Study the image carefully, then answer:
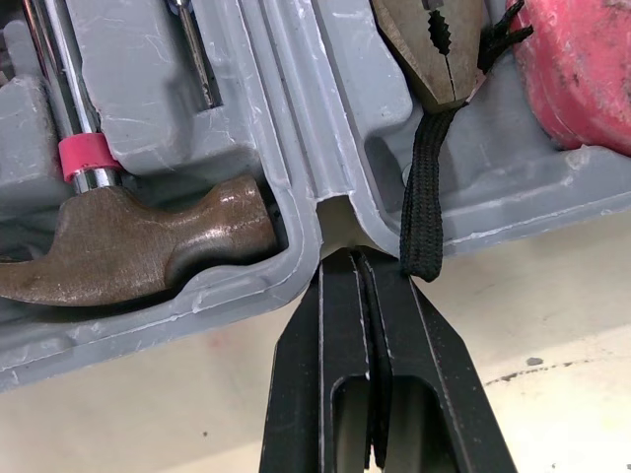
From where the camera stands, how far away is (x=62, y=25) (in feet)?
0.287

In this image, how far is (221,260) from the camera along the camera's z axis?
87 millimetres

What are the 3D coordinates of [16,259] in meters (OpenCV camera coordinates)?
(-0.078, 0.005, 0.098)

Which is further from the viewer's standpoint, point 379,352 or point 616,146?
point 616,146

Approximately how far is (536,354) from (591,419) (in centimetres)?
2.2

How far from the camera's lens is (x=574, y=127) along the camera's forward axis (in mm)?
88

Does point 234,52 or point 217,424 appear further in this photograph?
point 217,424

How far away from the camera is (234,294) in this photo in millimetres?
83

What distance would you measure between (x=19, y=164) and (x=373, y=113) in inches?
3.18

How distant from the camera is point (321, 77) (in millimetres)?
84

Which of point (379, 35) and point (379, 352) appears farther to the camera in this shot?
point (379, 35)

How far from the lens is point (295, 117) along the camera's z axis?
8.4 cm

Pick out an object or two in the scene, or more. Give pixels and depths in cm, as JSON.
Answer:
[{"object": "hammer", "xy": [128, 246], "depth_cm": 8.4}]

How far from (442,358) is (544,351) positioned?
0.062 metres

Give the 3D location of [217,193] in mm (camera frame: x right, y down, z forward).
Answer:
(-22, -10, 86)

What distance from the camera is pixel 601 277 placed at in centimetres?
10.3

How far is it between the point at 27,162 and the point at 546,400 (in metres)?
0.144

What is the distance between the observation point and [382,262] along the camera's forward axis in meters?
0.086
